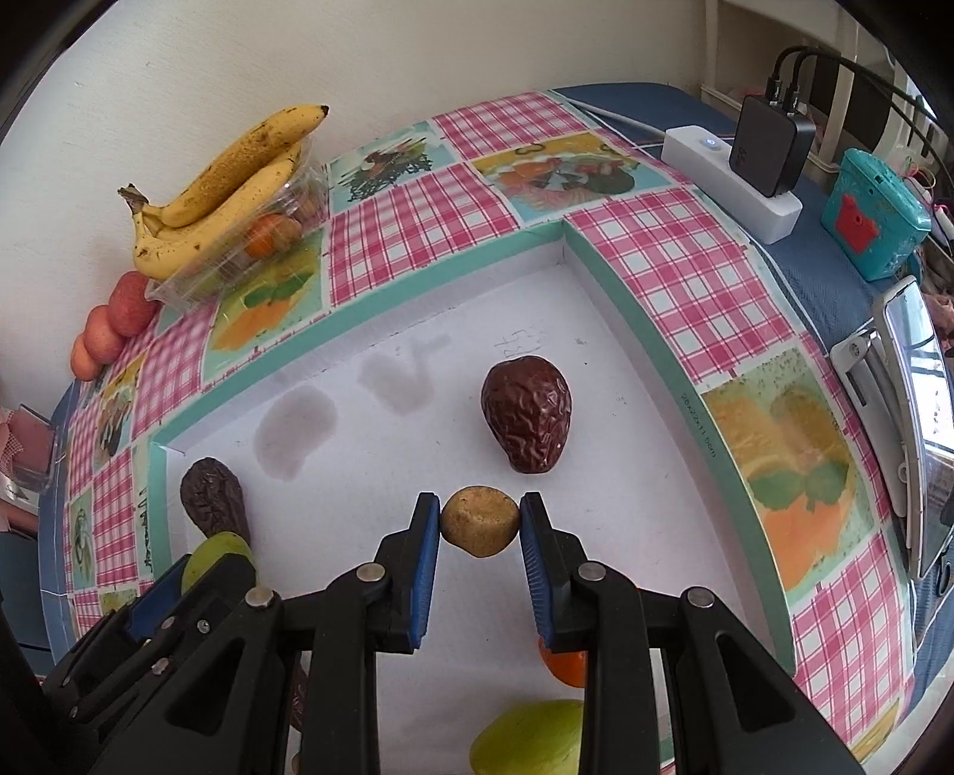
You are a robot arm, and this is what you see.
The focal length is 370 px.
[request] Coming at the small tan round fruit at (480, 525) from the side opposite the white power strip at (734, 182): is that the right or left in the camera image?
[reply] left
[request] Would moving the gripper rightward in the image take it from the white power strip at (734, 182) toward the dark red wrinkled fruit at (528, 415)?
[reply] no
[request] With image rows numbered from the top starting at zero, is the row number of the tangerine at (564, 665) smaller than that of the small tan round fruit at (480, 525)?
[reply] no
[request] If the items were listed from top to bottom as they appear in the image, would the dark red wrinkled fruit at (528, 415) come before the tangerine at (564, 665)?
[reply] yes
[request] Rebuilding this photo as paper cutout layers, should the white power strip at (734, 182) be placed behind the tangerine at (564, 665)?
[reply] yes
